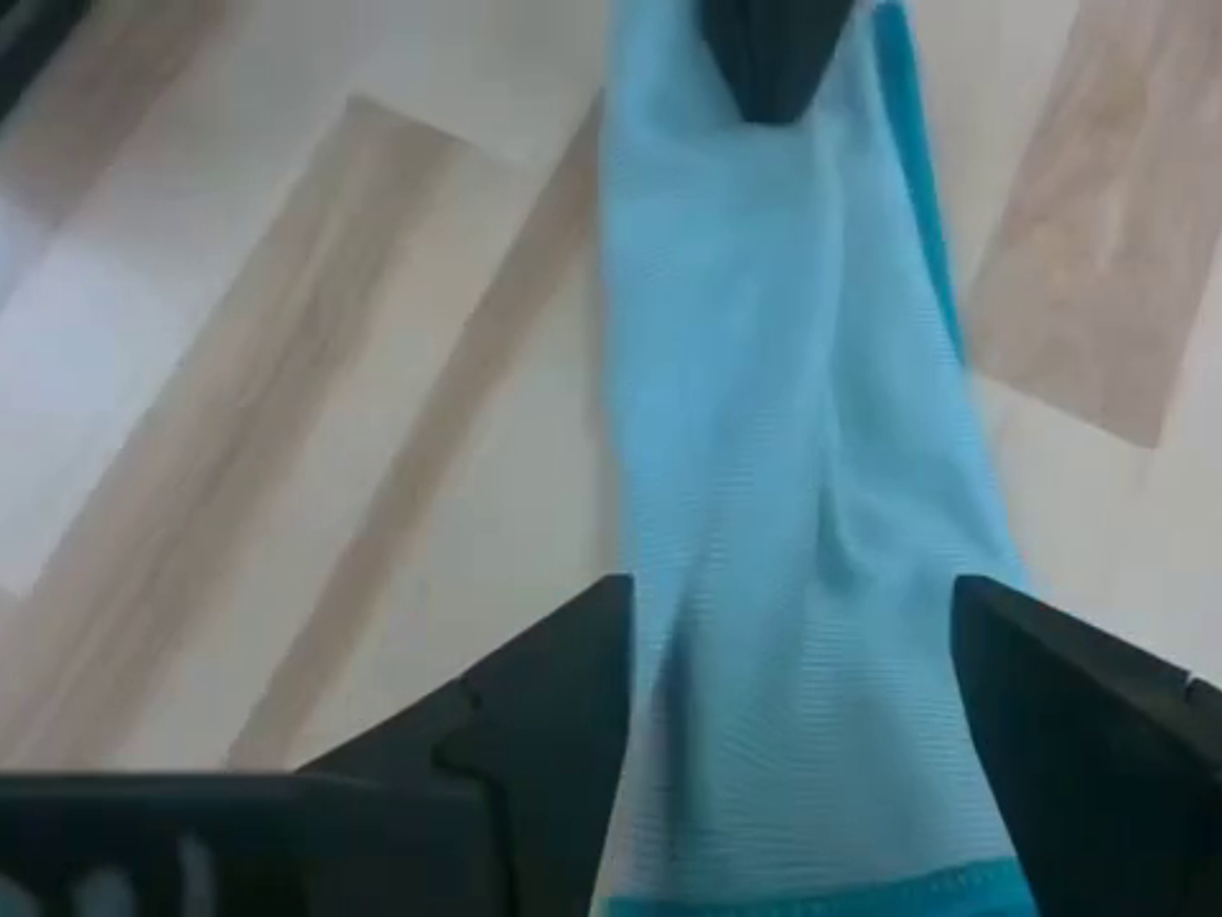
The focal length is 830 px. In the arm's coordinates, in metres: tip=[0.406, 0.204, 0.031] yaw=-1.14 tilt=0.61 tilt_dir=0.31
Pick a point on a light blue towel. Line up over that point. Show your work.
Light blue towel: at (810, 500)
Going straight down, the gripper lands at: (755, 620)
Gap right in the image ≈ 0.010 m
Gap up in the image ≈ 0.022 m
Image right, in the arm's axes = (cos(yaw), sin(yaw)) = (cos(-1.14), sin(-1.14)) = (0.418, -0.909)
Image up, in the arm's axes = (-sin(yaw), cos(yaw)) = (0.909, 0.418)
Move = gap right × image right + gap up × image up = 0.010 × (0.418, -0.909) + 0.022 × (0.909, 0.418) = (0.024, 0.000) m
New position = tip + move = (0.406, 0.204) + (0.024, 0.000) = (0.430, 0.204) m
Distance to move = √(0.024² + 0.000²) = 0.024 m
Lined up already (within 0.02 m)? 0.024 ≥ 0.02, so no
